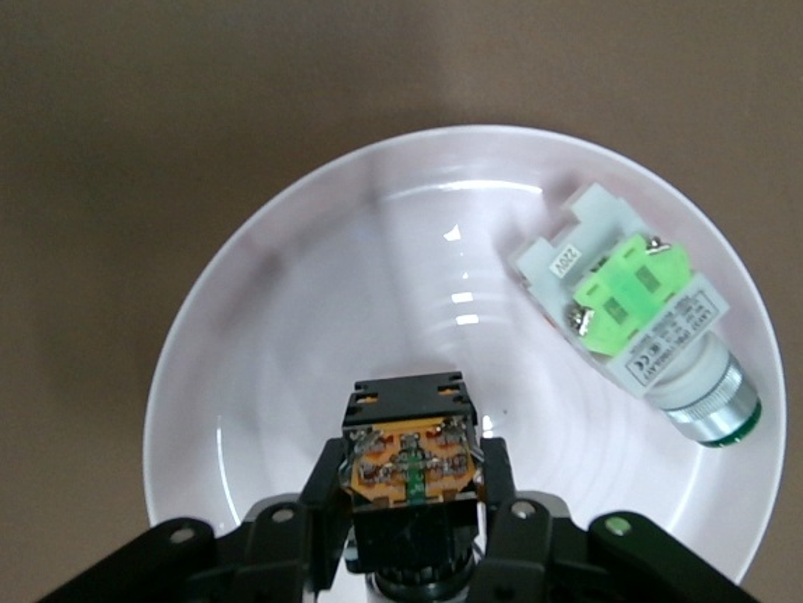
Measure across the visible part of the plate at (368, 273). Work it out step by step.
Physical span ≈ 17.0 cm
Edges: (179, 313), (781, 367)
Span in pixels = sqrt((781 - 179)^2 + (367 - 313)^2) = 604 px
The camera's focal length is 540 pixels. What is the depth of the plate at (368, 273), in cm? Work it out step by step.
Depth = focal length * physical span / span in pixels = 540 * 17.0 / 604 = 15.2 cm
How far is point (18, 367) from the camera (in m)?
0.148
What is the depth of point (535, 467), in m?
0.170
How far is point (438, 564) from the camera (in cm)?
13.7
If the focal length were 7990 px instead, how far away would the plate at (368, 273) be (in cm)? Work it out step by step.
Depth = focal length * physical span / span in pixels = 7990 * 17.0 / 604 = 224.9 cm
